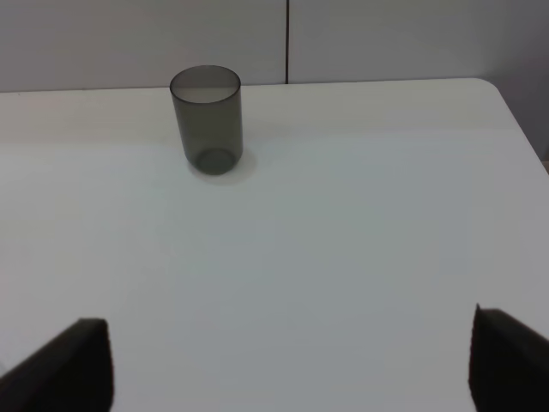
When the point at column 343, row 398 and the point at column 328, row 240 are compared by camera distance, the farther is the point at column 328, row 240.
From where the picture was taken, the point at column 432, row 209 is about 49cm away.
A string stretched from the point at column 343, row 398 to the point at column 16, row 344 would measure 26cm.
Of the point at column 370, row 58 and the point at column 16, row 344, the one farther from the camera is the point at column 370, row 58.
